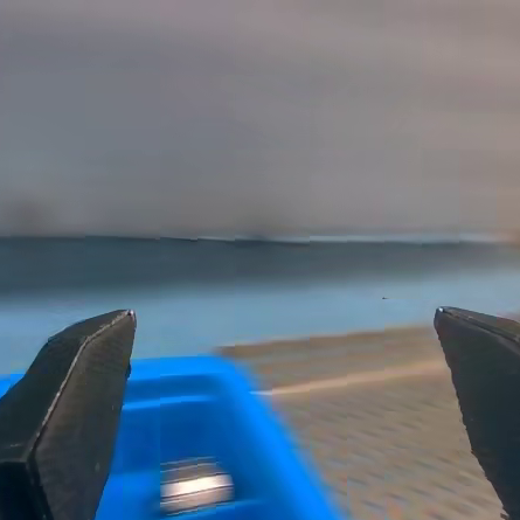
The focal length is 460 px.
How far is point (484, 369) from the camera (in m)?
0.084
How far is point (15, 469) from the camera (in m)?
0.058
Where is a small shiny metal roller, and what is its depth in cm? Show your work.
Location: (194, 484)
Endpoints: (162, 490), (230, 478)
Span in the image = √((230 - 162)² + (490 - 478)²) = 69 px
True span ≈ 2.9 cm
Depth = focal length · true span / span in the image = 460 · 2.9 / 69 = 19.3 cm
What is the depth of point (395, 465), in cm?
25.4
